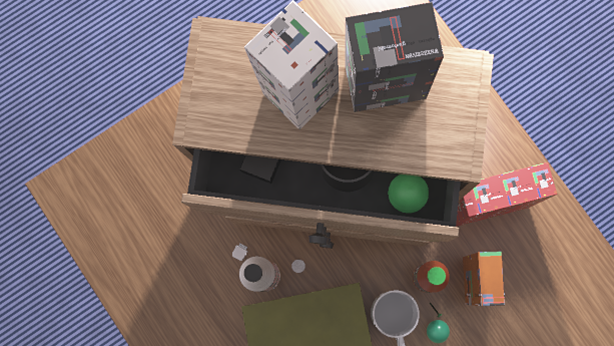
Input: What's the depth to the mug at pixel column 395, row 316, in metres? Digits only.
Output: 1.46
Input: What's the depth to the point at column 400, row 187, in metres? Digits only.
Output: 1.07
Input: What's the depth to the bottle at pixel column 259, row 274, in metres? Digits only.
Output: 1.30
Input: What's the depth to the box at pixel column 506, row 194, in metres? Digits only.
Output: 1.29
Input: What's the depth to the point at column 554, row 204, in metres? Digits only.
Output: 1.49
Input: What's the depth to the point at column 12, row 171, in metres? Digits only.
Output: 2.50
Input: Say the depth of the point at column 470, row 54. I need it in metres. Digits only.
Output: 1.03
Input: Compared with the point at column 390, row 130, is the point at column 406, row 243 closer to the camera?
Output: nope
